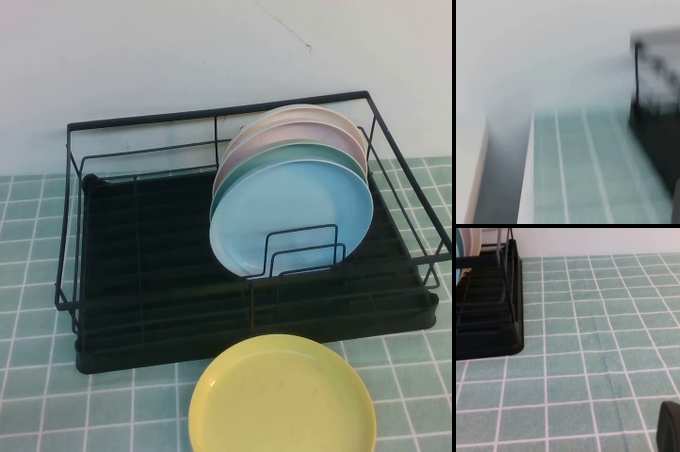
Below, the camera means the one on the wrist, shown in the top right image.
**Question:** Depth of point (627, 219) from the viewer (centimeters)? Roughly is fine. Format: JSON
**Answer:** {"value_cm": 40}

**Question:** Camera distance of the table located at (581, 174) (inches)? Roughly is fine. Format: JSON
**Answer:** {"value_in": 19}

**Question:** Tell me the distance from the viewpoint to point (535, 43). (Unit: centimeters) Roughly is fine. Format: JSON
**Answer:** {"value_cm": 59}

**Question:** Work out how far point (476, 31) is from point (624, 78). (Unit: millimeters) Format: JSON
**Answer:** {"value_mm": 260}

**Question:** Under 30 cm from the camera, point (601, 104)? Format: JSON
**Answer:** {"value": false}

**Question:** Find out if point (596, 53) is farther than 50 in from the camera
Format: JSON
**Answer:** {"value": false}

